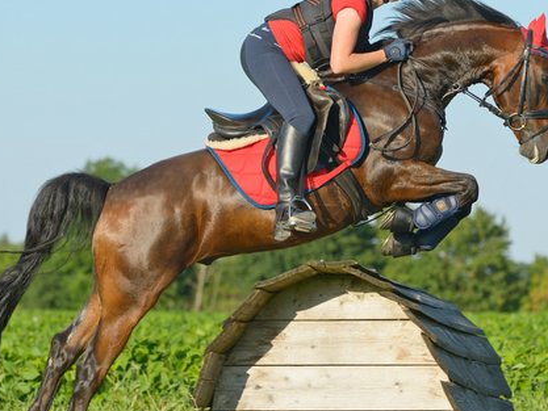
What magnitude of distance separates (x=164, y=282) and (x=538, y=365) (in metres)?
15.7

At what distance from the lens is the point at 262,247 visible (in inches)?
653

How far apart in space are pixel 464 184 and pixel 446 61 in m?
1.38

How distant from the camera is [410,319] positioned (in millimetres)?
16280

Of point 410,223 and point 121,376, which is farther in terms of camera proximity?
point 121,376

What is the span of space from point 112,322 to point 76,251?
96 centimetres

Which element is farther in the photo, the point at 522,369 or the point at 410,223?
the point at 522,369

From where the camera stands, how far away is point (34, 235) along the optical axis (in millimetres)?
17781

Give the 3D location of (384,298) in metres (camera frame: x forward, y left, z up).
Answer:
(16.72, -0.77, -0.65)

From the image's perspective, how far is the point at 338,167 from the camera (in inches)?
646

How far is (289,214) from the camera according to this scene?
52.0 ft

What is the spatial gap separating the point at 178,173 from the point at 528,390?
14.4 metres

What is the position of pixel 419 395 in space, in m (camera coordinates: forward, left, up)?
(16.36, -0.99, -1.29)

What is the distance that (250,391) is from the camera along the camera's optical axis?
17.0m

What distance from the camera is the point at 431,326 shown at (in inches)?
643

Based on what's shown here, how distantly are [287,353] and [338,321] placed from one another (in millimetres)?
440

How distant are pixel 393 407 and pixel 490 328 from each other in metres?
32.1

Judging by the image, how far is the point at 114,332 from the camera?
661 inches

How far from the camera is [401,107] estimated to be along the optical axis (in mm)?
16740

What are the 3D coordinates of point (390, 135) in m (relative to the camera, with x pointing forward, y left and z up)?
(16.46, -0.80, 0.48)
